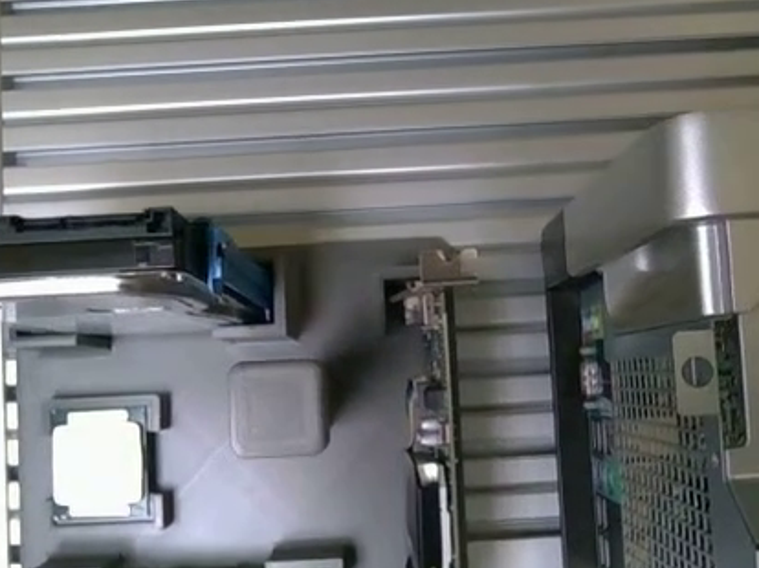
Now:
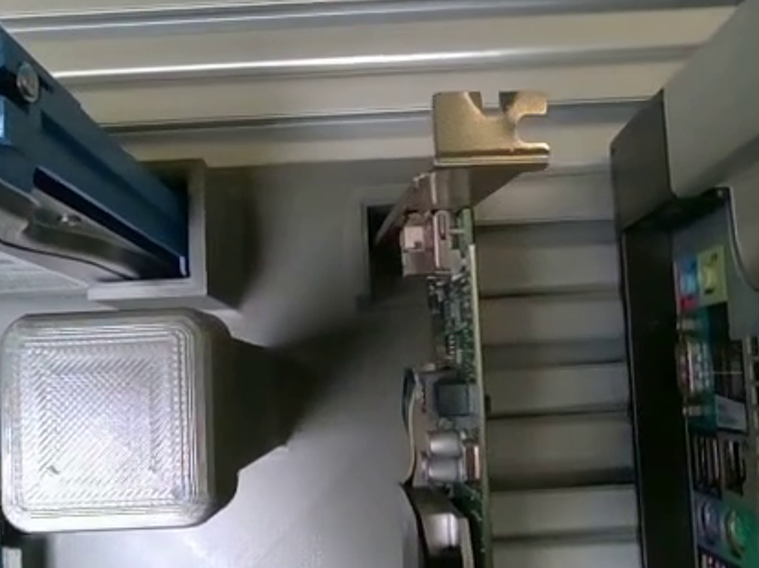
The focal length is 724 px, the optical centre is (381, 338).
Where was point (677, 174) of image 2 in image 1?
[571, 264]
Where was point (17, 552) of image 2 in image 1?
[160, 497]
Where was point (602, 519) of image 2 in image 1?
[535, 477]
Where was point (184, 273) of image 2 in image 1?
[269, 320]
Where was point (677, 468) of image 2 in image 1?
[582, 442]
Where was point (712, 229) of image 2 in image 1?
[597, 293]
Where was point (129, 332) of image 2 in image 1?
[287, 369]
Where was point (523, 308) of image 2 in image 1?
[487, 337]
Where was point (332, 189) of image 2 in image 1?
[360, 260]
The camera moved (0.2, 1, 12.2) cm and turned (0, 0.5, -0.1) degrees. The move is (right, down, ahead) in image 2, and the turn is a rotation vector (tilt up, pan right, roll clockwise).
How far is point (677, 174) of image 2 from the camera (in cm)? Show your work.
Same point in image 1: (571, 264)
Lens distortion: small
With the camera's turn undone = (571, 264) rotated by (0, -0.5, 0.1) degrees = (564, 264)
Parallax in x = 564 − 677 = -113 px
Pixels from centre = 564 − 381 = 183 px
Depth = (focal length × move right − pixels from centre × move ahead) ÷ parallax = (724 × 0.2 − 183 × 12.2) ÷ (-113) = (144.8 − 2232.6) ÷ (-113) = -2087.8 ÷ (-113) = 18.5 cm
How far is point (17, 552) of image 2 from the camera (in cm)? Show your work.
Same point in image 1: (160, 497)
Lens distortion: small
With the camera's turn undone = (160, 497) rotated by (0, -0.5, 0.1) degrees = (153, 497)
Parallax in x = 153 − 17 = 136 px
Pixels from centre = 153 − 381 = -228 px
Depth = (focal length × move right − pixels from centre × move ahead) ÷ parallax = (724 × 0.2 − (-228) × 12.2) ÷ 136 = (144.8 − (-2781.6)) ÷ 136 = 2926.4 ÷ 136 = 21.5 cm
